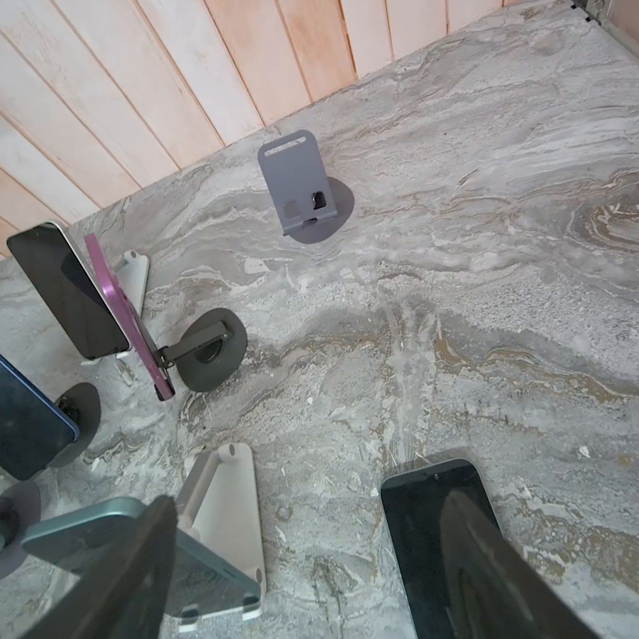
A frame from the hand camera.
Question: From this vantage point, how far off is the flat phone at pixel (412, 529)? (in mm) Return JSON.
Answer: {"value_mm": 249}

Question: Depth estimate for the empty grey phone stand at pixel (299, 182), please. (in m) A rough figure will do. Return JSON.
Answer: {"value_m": 0.35}

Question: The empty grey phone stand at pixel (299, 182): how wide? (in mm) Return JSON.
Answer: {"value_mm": 57}

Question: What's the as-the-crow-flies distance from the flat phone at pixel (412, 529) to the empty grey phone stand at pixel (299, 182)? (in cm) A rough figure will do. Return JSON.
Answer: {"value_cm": 29}

